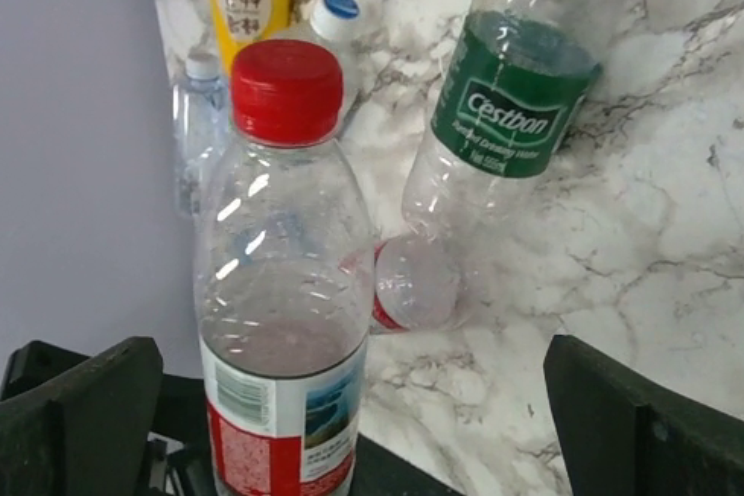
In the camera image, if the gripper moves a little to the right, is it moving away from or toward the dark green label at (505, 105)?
toward
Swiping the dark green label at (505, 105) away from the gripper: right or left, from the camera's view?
right
